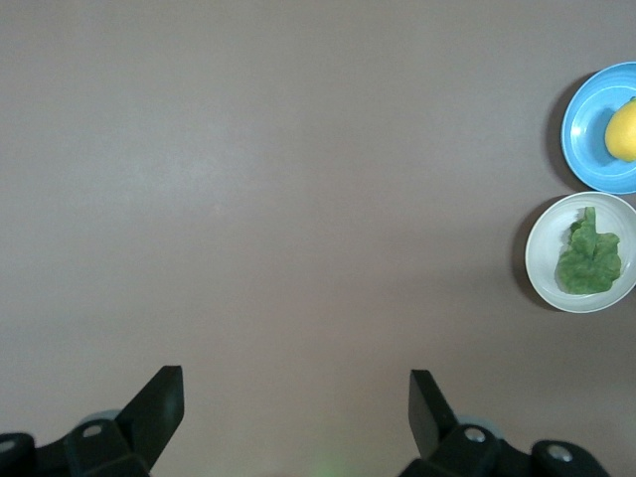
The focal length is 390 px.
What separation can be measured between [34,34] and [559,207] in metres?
0.874

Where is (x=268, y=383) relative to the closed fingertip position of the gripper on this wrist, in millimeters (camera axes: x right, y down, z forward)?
(-81, 182, 506)

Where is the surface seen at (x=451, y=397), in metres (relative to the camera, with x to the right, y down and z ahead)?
(0.230, 0.274, 0.675)

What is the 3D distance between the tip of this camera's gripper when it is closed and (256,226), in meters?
0.488

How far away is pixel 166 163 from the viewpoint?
2.038ft

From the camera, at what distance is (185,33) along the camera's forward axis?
1.953 feet

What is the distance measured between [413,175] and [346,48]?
0.225m

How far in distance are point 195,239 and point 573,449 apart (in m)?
0.609

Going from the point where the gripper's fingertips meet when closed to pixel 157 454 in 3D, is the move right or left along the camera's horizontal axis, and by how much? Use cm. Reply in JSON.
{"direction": "left", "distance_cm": 4.3}

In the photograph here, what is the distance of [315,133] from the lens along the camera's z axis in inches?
24.19

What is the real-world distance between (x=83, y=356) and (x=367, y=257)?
518mm

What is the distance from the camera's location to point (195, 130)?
61.4 centimetres

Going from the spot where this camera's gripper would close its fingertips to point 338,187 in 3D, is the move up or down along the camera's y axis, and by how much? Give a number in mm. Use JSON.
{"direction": "up", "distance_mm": 152}

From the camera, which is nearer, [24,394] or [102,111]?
[102,111]

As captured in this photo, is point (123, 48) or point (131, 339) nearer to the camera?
point (123, 48)

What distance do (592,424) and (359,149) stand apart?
0.639 meters

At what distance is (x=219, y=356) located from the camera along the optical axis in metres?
0.664

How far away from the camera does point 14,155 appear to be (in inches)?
24.34

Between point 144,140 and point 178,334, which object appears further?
point 178,334

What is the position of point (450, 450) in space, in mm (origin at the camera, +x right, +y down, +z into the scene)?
(33, 53, 98)

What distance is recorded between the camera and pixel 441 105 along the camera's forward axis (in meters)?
0.610

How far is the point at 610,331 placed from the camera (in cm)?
66.0

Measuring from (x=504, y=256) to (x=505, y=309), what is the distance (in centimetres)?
9.1

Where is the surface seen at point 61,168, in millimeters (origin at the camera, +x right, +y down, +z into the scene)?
(-423, -121, 621)

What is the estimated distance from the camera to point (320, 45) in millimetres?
598
